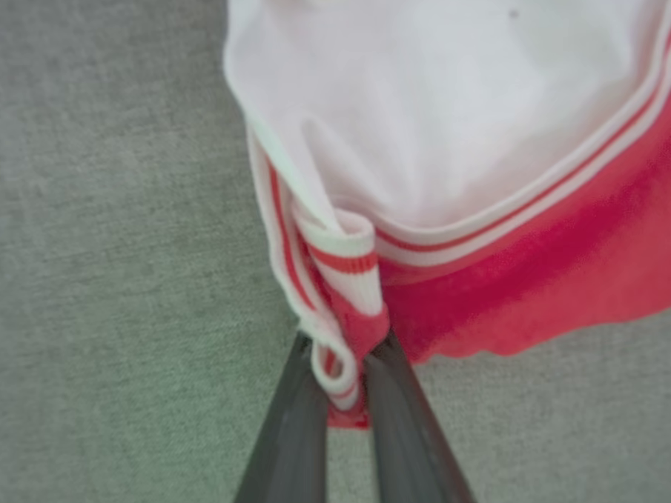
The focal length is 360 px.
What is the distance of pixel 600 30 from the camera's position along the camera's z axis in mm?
82

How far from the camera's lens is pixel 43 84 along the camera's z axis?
0.09 m

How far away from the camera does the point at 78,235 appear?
0.315ft

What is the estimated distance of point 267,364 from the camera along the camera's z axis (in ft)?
0.34

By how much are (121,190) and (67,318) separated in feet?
0.12

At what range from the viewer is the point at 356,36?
80mm

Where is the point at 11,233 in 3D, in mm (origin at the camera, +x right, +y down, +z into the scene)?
(-84, -5, 96)

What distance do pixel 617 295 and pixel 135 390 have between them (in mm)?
138

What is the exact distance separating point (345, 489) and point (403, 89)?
0.378ft

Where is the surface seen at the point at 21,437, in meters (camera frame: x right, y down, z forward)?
(-0.088, 0.053, 0.104)

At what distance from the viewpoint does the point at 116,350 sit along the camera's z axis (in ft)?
0.33

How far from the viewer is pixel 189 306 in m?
0.10

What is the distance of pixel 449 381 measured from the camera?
10.8 cm

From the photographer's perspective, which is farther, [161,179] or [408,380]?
[161,179]

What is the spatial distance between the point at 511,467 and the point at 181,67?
0.505 ft

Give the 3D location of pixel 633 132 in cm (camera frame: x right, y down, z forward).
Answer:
(7.6, -3.0, 8.8)

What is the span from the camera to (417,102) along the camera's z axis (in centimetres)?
8.5

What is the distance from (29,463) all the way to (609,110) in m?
0.18

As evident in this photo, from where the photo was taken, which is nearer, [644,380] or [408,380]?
[408,380]
